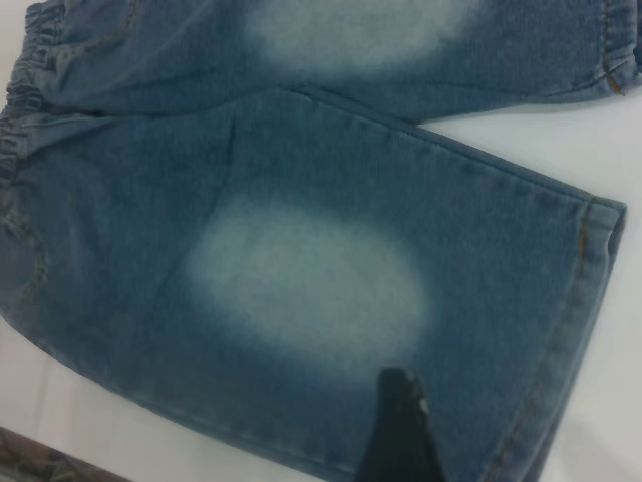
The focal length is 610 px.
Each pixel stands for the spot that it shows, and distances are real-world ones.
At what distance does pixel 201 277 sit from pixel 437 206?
0.168 m

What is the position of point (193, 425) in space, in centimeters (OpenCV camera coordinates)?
(-7.9, 11.5, 39.5)

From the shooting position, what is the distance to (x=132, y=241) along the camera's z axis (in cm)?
44.7

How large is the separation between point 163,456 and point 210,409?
46mm

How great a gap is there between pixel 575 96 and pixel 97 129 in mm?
341

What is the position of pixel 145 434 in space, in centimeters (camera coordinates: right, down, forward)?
(-11.3, 12.5, 40.9)

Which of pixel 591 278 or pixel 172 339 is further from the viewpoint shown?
pixel 172 339

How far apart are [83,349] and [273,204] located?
0.174 m

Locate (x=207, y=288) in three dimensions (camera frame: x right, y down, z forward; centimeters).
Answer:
(-7.4, 2.9, 41.6)

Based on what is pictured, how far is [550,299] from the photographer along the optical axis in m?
0.327

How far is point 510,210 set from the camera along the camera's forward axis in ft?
1.138

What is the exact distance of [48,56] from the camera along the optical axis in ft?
1.696

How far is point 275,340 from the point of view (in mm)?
387

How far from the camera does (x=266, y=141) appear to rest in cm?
42.4

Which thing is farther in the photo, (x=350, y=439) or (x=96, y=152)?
(x=96, y=152)

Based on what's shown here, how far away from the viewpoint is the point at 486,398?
0.328 metres

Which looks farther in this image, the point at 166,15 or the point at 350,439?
the point at 166,15

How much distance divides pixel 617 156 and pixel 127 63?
1.173 ft

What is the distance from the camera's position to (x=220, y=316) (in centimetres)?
40.7

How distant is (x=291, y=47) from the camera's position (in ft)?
1.437

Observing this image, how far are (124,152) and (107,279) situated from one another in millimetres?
98
